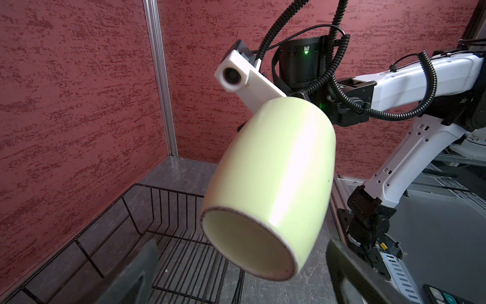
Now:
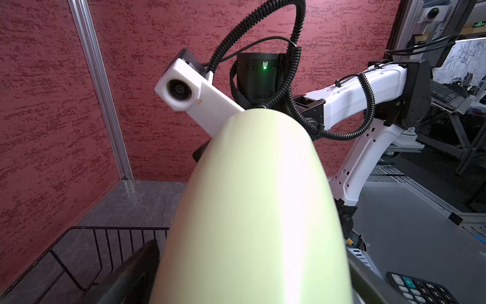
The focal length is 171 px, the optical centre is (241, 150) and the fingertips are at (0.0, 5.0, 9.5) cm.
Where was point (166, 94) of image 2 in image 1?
[221, 79]
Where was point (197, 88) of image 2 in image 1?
[245, 75]
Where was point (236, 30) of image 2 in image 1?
[282, 17]
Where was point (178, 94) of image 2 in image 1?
[231, 79]
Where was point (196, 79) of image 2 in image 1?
[245, 67]
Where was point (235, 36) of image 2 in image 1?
[280, 24]
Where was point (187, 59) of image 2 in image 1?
[241, 50]
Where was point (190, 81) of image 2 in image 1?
[241, 69]
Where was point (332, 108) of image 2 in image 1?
[383, 92]
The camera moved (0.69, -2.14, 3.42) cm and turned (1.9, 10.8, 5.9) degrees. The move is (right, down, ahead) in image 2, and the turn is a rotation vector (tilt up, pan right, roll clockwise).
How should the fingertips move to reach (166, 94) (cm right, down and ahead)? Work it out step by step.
Match in image 1: (221, 79)
Lens distortion: small, but non-square pixels can throw off triangulation
Depth ≈ 15.0 cm
Right of the camera ≈ -6.6 cm
Down from the camera ≈ -4.6 cm
Offset = (right, down, depth) − fingertips = (-6.6, -4.6, 15.0) − (0.0, 5.0, 9.5) = (-6.6, -9.6, 5.5) cm
Between the fingers? no
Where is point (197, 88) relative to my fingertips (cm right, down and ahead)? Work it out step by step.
Match in image 1: (245, 75)
Lens distortion: small
Corrected for the turn = (245, 75) rotated by (-1.9, -10.8, -5.9) degrees = (205, 82)
Shift in x = 205 − 197 = 8 px, too small to triangulate
Depth ≈ 15.2 cm
Right of the camera ≈ -3.9 cm
Down from the camera ≈ -5.2 cm
Offset = (right, down, depth) − fingertips = (-3.9, -5.2, 15.2) − (0.0, 5.0, 9.5) = (-3.9, -10.2, 5.7) cm
Between the fingers? no
